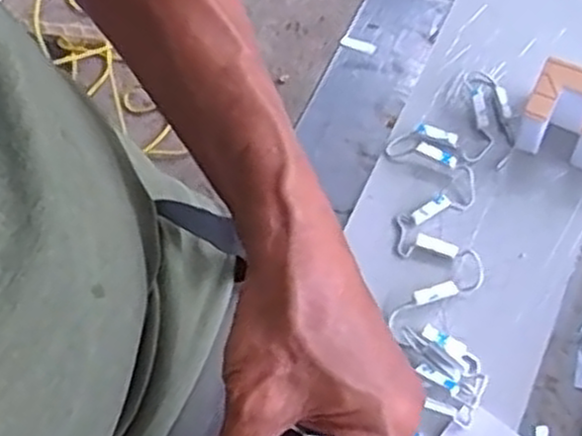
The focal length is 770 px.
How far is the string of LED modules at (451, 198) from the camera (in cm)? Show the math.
Edges: (491, 76), (453, 419)
True span ≈ 21.2 cm
Apparent span = sqrt((491 - 453)^2 + (419 - 76)^2) = 345 px
Distance = focal length * true span / apparent span = 770 * 21.2 / 345 = 47.3 cm
